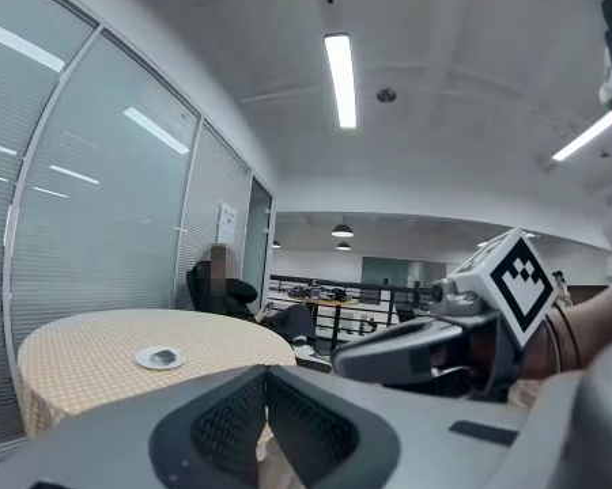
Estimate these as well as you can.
the plate at <159, 359> camera range (m)	0.4
camera depth of the surface at <261, 144> (m)	2.9
the surface at <263, 374> depth from viewpoint (m)	0.1
3D dist the plate at <159, 359> to the surface at <302, 400> (m)	0.6
